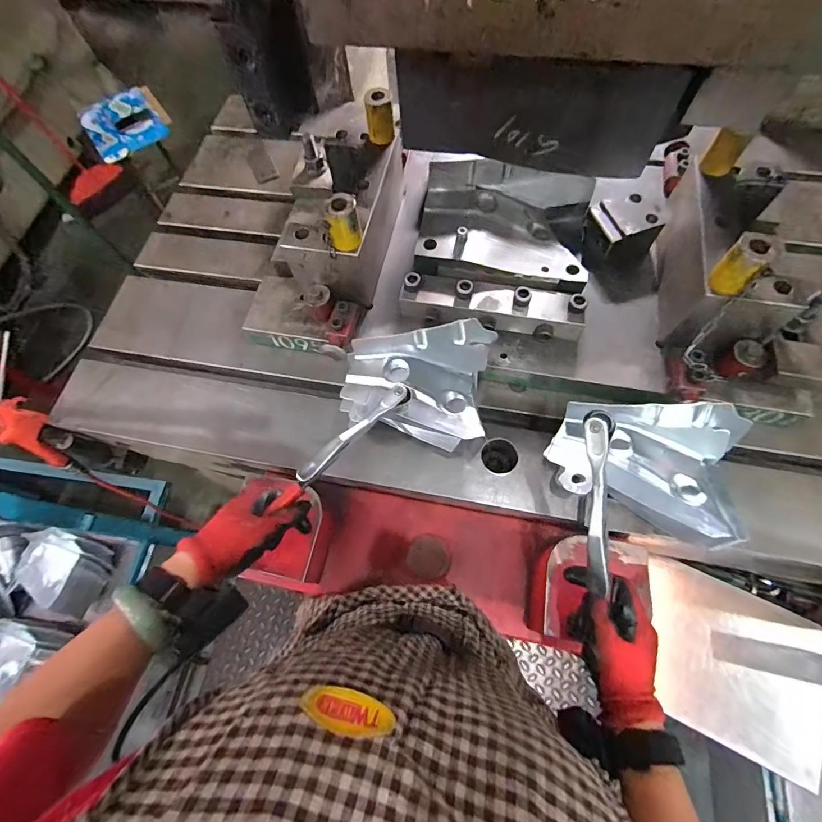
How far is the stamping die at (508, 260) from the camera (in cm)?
58.6
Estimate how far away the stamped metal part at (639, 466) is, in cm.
49.4
